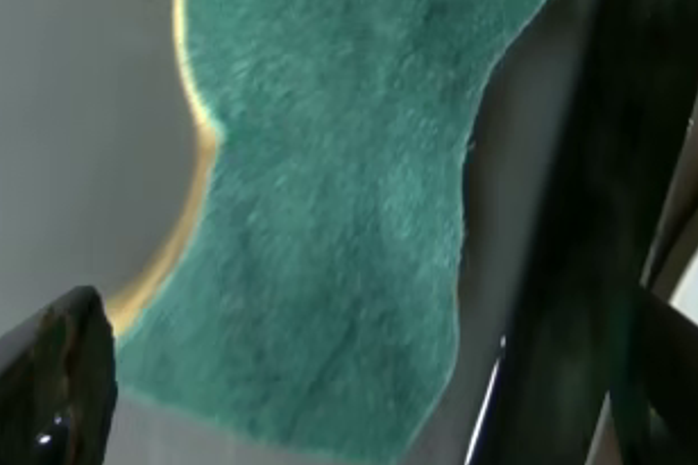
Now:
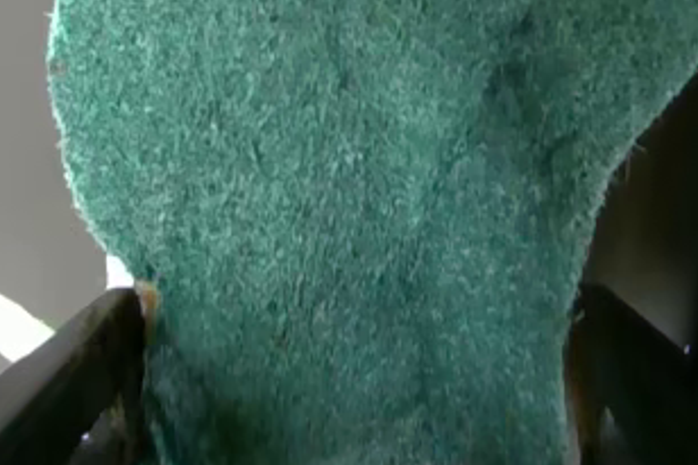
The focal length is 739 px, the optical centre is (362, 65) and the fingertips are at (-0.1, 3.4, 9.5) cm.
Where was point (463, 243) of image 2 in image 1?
[408, 107]
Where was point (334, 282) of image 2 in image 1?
[335, 122]
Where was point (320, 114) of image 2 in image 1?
[334, 23]
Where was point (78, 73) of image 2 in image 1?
out of view
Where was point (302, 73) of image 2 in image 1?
out of view
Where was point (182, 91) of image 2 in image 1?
[261, 2]
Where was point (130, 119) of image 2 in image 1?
[230, 16]
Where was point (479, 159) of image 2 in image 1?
[419, 56]
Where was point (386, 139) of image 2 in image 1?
[369, 41]
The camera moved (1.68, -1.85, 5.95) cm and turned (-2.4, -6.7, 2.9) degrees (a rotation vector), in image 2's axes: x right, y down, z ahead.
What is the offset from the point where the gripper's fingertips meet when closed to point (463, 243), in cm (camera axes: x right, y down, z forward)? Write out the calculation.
Match in image 1: (408, 107)
Lens distortion: small
With the camera's turn undone = (408, 107) rotated by (2.4, 6.7, -2.9) degrees = (497, 72)
Shift in y = 72 - 243 = -171 px
Pixels from centre = 72 - 65 = 7 px
Depth = (focal length * move down - pixels from centre * move ahead) / shift = (739 * (-1.85) - 7 * 5.95) / (-171) = (-1367.15 - 41.65) / (-171) = -1408.8 / (-171) = 8.2 cm
Right of the camera = (x - centre x) * depth / focal length = (463 - 362) * 8.2 / 739 = 1.1 cm
Down from the camera = (y - centre y) * depth / focal length = (243 - 65) * 8.2 / 739 = 2.0 cm
From the fingertips = (right, down, depth) - fingertips = (1.1, 2.0, 8.2) - (-0.1, 3.4, 9.5) = (1.2, -1.4, -1.3) cm
Would closing now pinch that exact spot? no
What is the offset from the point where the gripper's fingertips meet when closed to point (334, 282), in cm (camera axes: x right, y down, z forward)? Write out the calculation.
Match in image 1: (335, 122)
Lens distortion: small
With the camera's turn undone = (335, 122) rotated by (2.4, 6.7, -2.9) degrees = (424, 90)
Shift in y = 90 - 282 = -192 px
Pixels from centre = 90 - 65 = 25 px
Depth = (focal length * move down - pixels from centre * move ahead) / shift = (739 * (-1.85) - 25 * 5.95) / (-192) = (-1367.15 - 148.75) / (-192) = -1515.9 / (-192) = 7.9 cm
Right of the camera = (x - centre x) * depth / focal length = (334 - 362) * 7.9 / 739 = -0.3 cm
Down from the camera = (y - centre y) * depth / focal length = (282 - 65) * 7.9 / 739 = 2.3 cm
From the fingertips = (right, down, depth) - fingertips = (-0.3, 2.3, 7.9) - (-0.1, 3.4, 9.5) = (-0.2, -1.1, -1.6) cm
Would closing now pinch that exact spot? maybe
